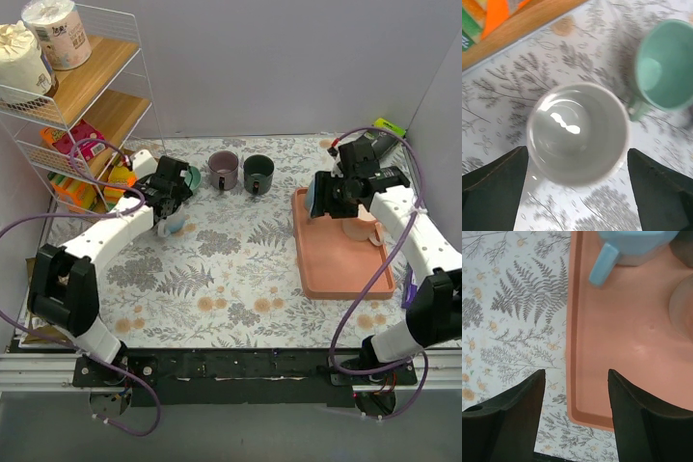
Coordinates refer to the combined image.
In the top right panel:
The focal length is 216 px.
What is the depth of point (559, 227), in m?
0.268
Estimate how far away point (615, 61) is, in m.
0.271
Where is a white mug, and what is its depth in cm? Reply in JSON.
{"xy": [578, 133], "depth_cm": 26.1}
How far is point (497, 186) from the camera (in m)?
0.098
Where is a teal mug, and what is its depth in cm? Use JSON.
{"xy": [673, 65], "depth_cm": 26.3}
